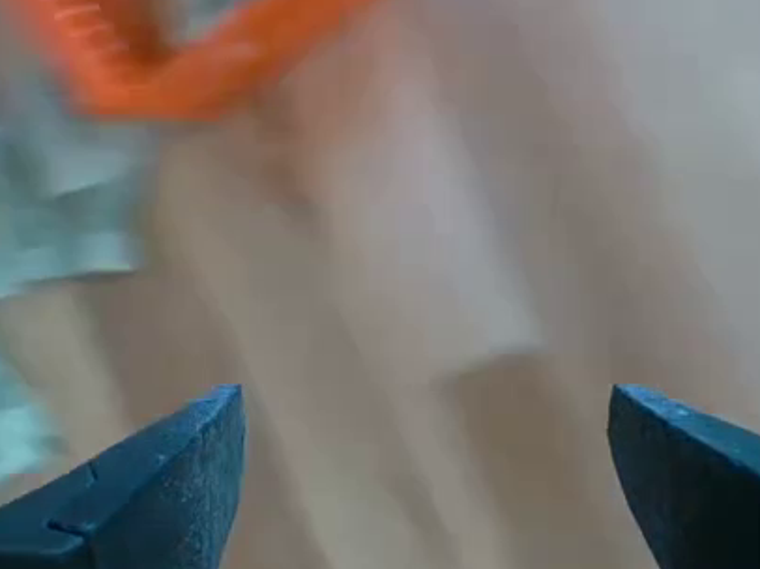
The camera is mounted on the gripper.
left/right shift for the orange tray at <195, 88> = Left 6.5 centimeters.
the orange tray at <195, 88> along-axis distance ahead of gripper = 9.4 centimeters.
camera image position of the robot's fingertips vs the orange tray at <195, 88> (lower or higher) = Lower.
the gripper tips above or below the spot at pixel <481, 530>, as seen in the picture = Above.
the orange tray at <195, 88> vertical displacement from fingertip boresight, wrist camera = Up 5.2 centimeters.
